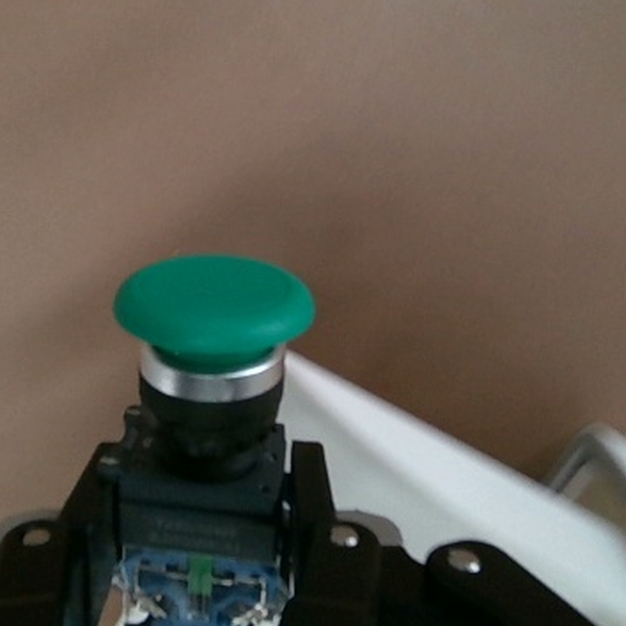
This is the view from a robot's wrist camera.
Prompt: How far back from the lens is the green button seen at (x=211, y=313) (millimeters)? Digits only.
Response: 125

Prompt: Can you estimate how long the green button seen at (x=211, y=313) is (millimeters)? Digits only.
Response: 37

